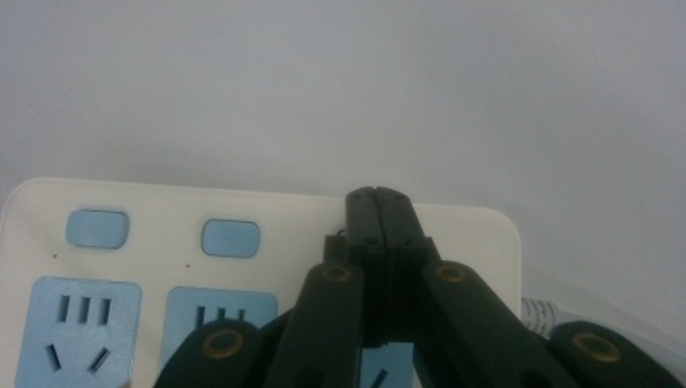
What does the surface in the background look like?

It is a plain, smooth, pale grey or white surface.

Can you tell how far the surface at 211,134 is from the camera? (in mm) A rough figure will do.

145 millimetres.

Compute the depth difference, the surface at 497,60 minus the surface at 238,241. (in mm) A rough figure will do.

39 millimetres.

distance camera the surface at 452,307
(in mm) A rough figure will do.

61 millimetres.

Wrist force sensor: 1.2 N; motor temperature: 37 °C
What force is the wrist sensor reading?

The wrist force sensor reads 1.2 N.

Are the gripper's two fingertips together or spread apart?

Together

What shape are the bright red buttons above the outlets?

The buttons are not red; they are light blue, and they are rounded rectangles.

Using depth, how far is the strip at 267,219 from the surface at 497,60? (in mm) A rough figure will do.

117 millimetres.

